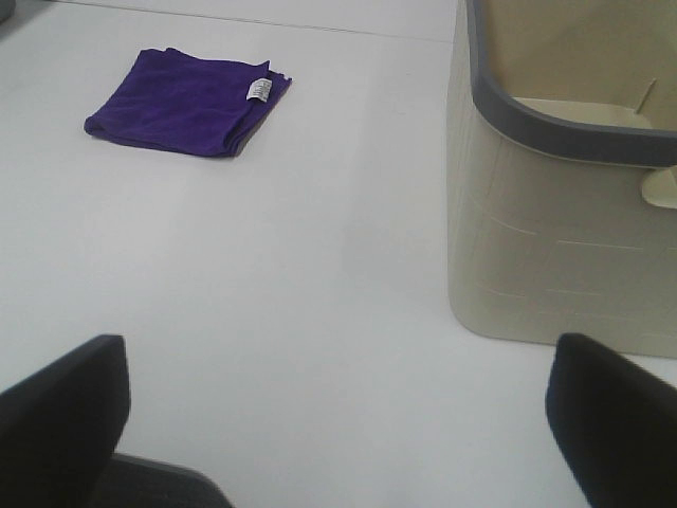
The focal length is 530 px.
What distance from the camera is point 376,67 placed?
2.117 ft

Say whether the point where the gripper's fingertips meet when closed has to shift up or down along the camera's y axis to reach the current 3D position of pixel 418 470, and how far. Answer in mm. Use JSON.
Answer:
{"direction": "down", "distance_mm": 119}

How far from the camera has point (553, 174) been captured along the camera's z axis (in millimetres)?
260

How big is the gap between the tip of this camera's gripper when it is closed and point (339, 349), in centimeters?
28.1

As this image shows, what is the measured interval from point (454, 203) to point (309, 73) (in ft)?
1.018

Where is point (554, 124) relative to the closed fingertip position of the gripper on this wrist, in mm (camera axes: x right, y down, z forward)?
(96, -81, 116)

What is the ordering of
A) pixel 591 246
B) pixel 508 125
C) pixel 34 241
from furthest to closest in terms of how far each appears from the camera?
pixel 34 241, pixel 591 246, pixel 508 125

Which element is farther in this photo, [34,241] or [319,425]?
[34,241]

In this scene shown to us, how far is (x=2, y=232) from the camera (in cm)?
46.3

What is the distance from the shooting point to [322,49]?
2.196ft

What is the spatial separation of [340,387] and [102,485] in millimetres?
161

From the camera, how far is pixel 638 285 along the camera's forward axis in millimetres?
323

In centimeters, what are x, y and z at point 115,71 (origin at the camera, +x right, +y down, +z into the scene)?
(-26.2, -19.3, 62.7)

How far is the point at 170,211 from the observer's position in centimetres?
48.4

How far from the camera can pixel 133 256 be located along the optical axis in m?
0.449

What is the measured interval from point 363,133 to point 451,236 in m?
0.196

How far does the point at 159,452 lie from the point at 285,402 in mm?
86

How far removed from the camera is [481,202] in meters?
0.303

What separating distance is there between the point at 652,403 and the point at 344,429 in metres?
0.292

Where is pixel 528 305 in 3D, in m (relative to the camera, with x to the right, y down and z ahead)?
(0.128, 0.047, 0.358)

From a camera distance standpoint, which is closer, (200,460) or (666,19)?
(200,460)

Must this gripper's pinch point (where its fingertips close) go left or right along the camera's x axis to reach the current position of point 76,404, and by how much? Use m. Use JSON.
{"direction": "left", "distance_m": 0.048}

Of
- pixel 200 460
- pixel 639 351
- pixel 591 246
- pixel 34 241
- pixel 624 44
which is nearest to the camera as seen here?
pixel 591 246

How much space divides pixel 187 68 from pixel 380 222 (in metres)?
0.318

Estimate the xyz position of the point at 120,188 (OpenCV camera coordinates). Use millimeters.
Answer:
(-206, -44, 501)

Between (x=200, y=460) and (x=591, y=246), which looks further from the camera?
(x=200, y=460)

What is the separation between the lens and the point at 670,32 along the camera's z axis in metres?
0.509
